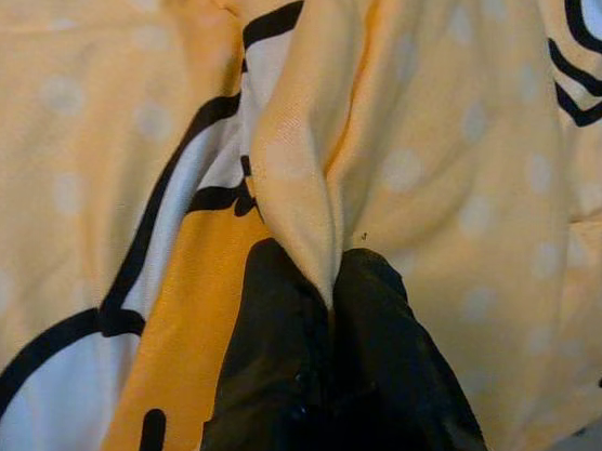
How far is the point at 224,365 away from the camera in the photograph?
0.213 feet

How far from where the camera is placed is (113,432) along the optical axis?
0.105 meters

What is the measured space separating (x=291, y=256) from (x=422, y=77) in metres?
0.061

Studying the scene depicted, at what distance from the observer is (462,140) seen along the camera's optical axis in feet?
0.381

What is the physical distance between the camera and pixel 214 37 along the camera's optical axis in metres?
0.130

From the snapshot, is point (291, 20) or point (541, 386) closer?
point (291, 20)

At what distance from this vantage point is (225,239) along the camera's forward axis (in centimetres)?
11.3

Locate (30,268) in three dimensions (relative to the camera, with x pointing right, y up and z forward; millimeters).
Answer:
(-66, -11, 105)

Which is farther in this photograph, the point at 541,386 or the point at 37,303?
the point at 541,386

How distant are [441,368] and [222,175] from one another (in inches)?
3.02

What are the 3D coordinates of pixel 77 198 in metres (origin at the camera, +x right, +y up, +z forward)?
(-0.057, 0.007, 0.110)

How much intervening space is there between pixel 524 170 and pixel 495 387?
0.061 m

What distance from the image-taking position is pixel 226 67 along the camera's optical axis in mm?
127

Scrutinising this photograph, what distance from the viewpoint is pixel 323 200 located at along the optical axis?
84mm

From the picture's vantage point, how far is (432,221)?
11.2 centimetres

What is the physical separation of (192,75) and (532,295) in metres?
0.112

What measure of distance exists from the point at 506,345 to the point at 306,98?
8.6cm

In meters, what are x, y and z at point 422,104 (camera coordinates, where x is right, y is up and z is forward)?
(0.030, 0.030, 0.111)

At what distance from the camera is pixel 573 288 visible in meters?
0.143

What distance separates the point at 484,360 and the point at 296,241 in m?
0.072

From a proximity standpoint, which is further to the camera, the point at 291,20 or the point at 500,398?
the point at 500,398
